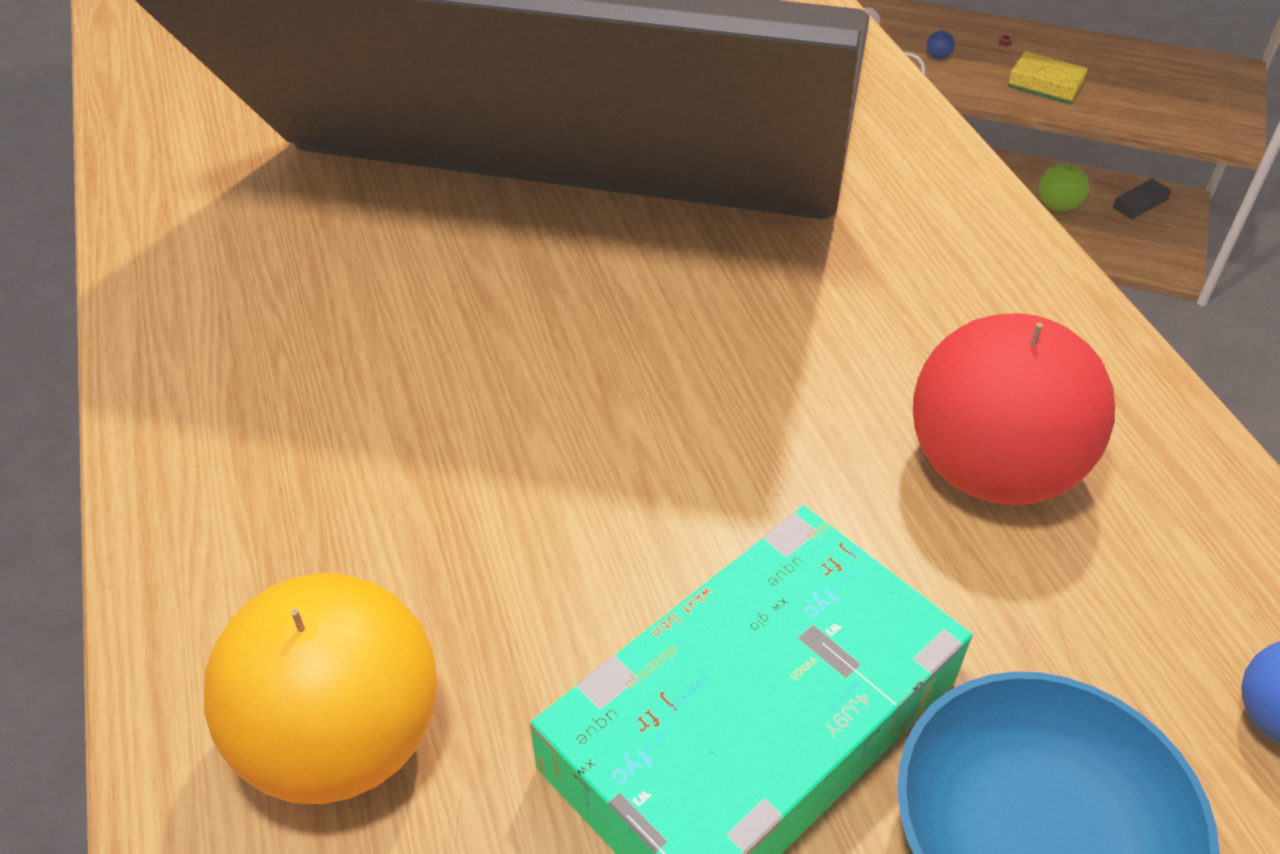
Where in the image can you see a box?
(750,699)

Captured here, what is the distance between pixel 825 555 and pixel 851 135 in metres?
0.338

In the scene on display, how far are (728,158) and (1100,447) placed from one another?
0.228 m

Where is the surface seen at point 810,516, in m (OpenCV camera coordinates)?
(0.067, 0.035, 0.467)

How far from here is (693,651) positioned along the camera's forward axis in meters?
0.426

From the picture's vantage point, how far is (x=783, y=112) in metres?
0.523

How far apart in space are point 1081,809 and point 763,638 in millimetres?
125

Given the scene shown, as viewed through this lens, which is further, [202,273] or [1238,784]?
[202,273]

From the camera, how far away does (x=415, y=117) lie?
61.0 cm

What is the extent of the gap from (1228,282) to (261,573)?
1.794 m

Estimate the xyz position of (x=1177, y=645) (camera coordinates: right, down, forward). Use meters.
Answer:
(0.211, 0.086, 0.469)

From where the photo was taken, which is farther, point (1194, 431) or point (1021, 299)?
point (1021, 299)

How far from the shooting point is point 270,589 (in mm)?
411

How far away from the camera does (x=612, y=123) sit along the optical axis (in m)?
0.571

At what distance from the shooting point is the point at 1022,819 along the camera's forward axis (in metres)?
0.417

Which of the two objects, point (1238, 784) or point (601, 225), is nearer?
point (1238, 784)

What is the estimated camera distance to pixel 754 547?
0.457m

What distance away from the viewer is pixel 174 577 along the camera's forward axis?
49.1 cm
